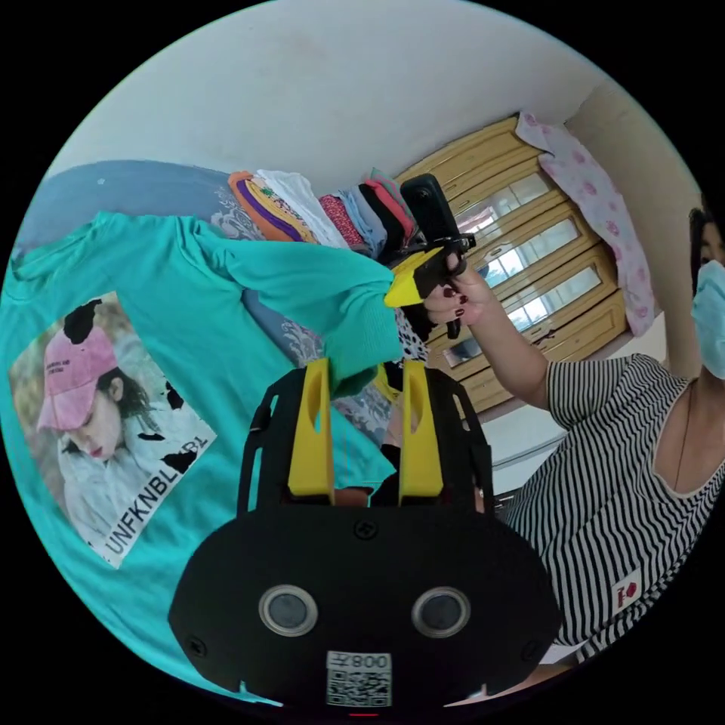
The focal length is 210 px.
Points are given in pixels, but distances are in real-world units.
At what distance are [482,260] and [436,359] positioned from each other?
902 mm

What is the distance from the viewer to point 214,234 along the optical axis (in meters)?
0.340

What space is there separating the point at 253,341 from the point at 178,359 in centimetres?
14.4

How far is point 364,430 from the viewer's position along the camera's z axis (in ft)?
1.668

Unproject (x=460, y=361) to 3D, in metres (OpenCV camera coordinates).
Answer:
(0.813, -0.056, 1.746)

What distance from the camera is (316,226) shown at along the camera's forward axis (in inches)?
22.41

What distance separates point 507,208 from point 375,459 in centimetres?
188.2

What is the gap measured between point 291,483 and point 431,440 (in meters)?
0.053

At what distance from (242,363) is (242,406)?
7.8 centimetres

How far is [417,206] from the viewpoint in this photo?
19.5 cm

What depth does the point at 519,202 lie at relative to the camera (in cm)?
106.3

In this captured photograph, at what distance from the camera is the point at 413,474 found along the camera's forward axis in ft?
0.216

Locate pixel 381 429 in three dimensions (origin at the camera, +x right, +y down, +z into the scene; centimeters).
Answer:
(3.9, 16.9, 56.8)

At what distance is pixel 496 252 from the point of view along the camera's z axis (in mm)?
1315

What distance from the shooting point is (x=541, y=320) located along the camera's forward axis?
1.389 metres

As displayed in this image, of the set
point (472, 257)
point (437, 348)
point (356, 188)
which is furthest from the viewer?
point (437, 348)

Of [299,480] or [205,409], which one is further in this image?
[205,409]

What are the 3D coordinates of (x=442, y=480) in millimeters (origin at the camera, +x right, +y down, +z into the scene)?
(26, 38, 64)

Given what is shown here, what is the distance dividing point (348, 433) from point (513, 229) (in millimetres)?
1822

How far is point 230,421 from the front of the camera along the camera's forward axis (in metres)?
0.270

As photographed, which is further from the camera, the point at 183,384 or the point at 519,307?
the point at 519,307

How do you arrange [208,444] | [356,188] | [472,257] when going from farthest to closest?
1. [472,257]
2. [356,188]
3. [208,444]

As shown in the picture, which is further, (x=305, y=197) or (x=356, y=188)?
(x=356, y=188)
